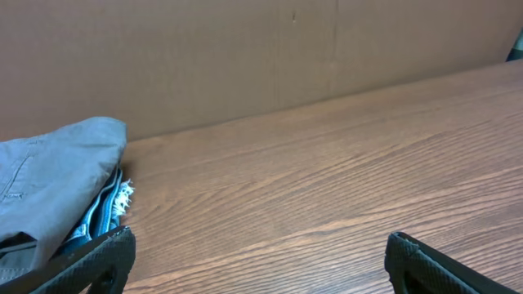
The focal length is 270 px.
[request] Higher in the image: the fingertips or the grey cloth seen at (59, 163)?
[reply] the grey cloth seen at (59, 163)
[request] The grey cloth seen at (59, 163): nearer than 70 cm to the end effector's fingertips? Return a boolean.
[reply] true
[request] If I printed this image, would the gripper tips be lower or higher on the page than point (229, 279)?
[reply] higher
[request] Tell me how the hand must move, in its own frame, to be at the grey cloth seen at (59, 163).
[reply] left: 28.5 cm, down: 11.0 cm, forward: 24.9 cm
